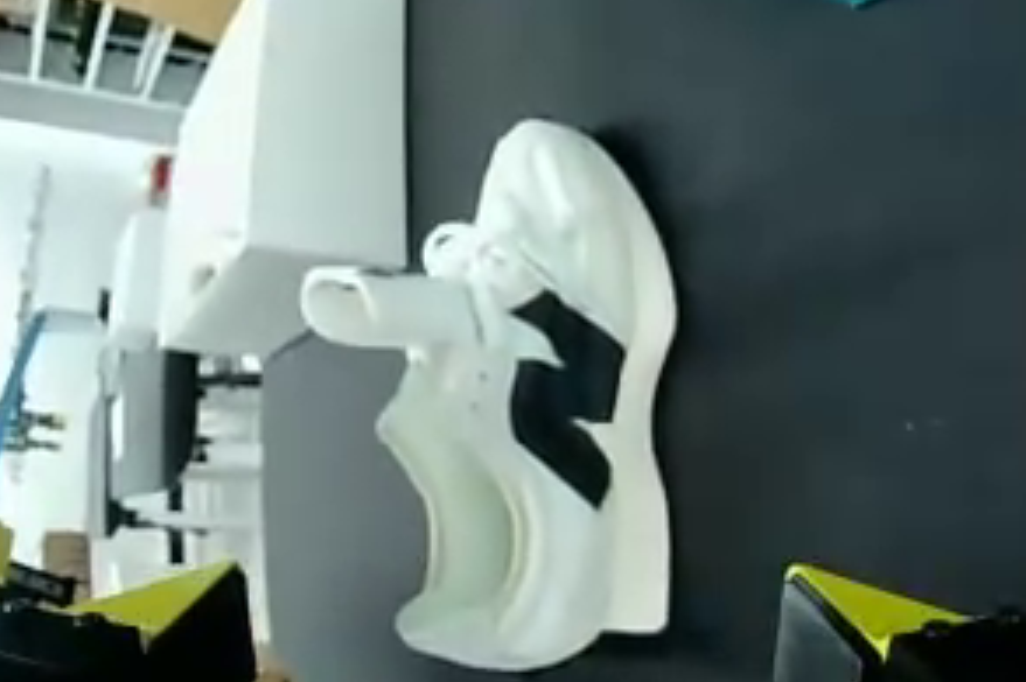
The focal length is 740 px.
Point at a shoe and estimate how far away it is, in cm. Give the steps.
Position in the image: (534, 323)
Edge pixels: (467, 224), (590, 640)
Apparent span = √((590 - 467)² + (640 - 224)²) = 434 px
True span ≈ 21.0 cm
Distance from the camera = focal length × true span / apparent span = 740 × 21.0 / 434 = 35.8 cm
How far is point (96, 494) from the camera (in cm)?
279.1
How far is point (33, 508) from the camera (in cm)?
360.6
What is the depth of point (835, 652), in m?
0.083
